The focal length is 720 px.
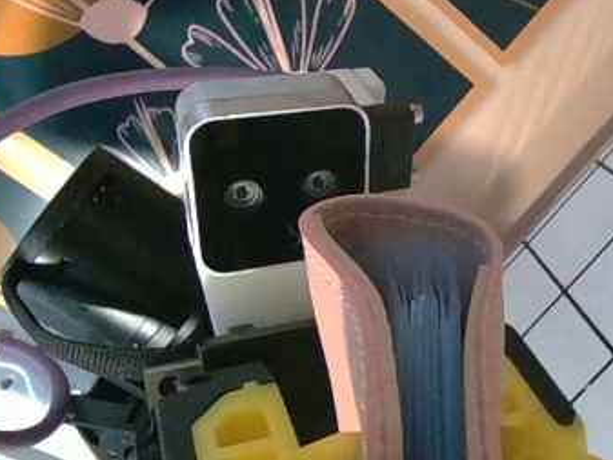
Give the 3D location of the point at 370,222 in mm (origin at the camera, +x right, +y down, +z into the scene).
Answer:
(9, -1, 102)

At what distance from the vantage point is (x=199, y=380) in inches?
6.92

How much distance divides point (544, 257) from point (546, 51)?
213mm

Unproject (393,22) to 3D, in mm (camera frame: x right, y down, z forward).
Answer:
(83, -196, 670)

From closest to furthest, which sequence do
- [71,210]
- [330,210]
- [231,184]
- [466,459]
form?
[466,459] → [330,210] → [231,184] → [71,210]

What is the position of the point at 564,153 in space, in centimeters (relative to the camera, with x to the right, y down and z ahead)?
(26.8, -7.9, 71.6)

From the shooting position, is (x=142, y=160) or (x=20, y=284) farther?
(x=142, y=160)

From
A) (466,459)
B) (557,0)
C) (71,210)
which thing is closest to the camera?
(466,459)

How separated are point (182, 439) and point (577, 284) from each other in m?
0.463

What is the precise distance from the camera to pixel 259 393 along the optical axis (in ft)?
0.516

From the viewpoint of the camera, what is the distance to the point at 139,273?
248 mm

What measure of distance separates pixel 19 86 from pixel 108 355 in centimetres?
50.8

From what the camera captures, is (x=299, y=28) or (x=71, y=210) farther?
(x=299, y=28)

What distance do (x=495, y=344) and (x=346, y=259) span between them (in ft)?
0.070

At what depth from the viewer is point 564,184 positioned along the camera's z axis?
67.4cm

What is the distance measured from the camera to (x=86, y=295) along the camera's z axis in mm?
246

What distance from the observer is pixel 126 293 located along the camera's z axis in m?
0.247

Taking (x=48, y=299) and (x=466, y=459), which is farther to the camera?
(x=48, y=299)

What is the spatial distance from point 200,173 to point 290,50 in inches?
21.00

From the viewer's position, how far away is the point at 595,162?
0.630 meters

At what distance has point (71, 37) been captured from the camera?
26.55 inches

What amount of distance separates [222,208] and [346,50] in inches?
21.02

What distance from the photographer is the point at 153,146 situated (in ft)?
2.270
